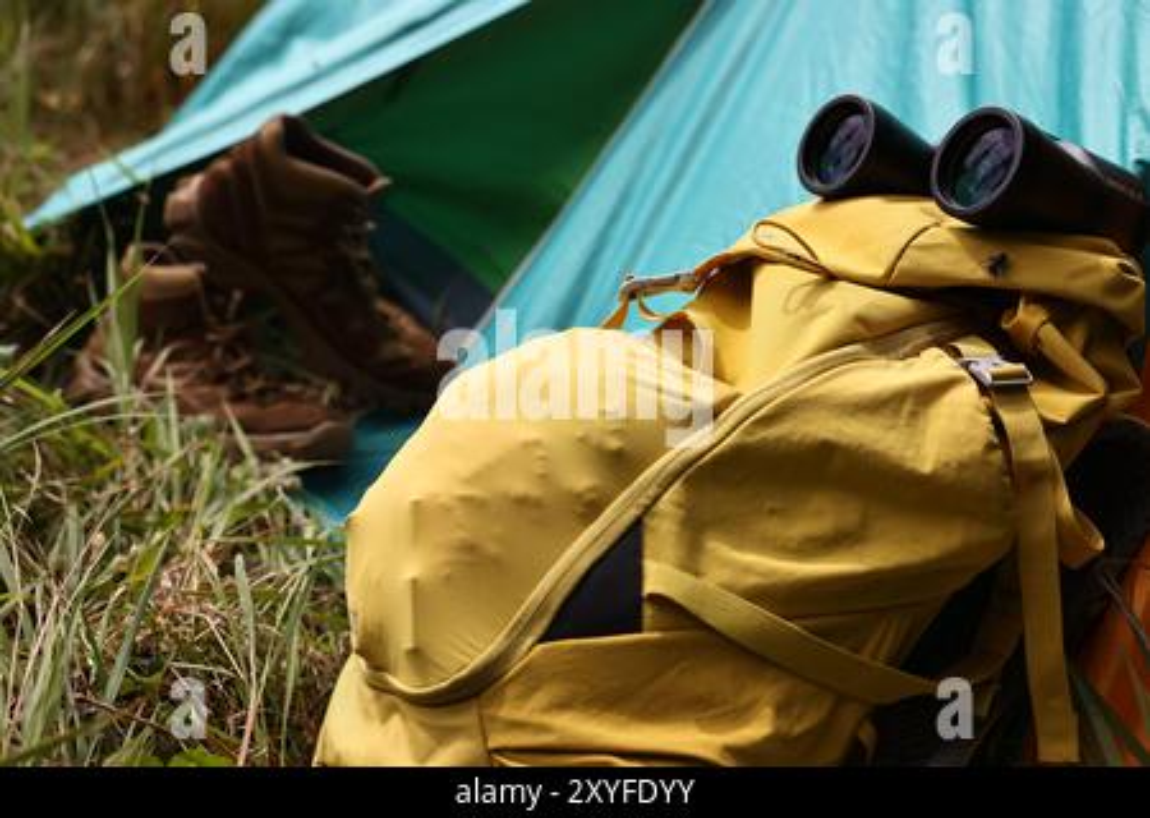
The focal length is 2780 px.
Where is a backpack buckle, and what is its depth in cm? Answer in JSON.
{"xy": [655, 285], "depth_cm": 150.5}
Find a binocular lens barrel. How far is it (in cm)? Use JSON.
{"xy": [862, 152], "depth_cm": 147.7}
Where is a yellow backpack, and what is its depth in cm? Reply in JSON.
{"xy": [747, 504], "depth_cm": 136.9}
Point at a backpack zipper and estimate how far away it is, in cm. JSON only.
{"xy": [635, 509], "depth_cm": 135.9}
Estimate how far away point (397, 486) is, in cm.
139.3
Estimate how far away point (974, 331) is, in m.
1.447
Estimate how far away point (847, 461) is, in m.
1.367
